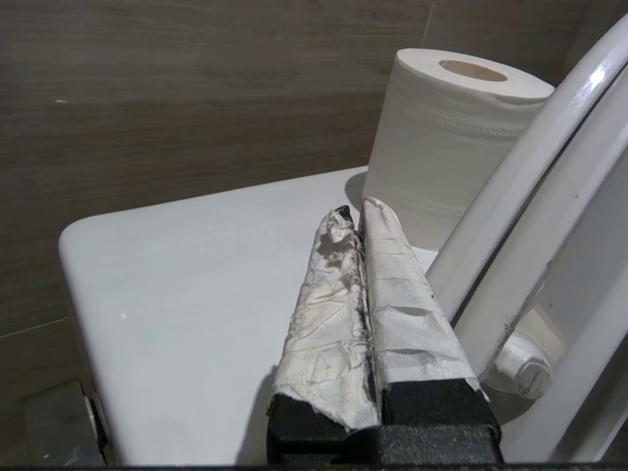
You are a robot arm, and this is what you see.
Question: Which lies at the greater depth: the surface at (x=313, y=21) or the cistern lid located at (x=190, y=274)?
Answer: The surface at (x=313, y=21)

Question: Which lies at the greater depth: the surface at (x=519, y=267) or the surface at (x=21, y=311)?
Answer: The surface at (x=21, y=311)

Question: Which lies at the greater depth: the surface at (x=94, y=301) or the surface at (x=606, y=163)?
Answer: The surface at (x=94, y=301)

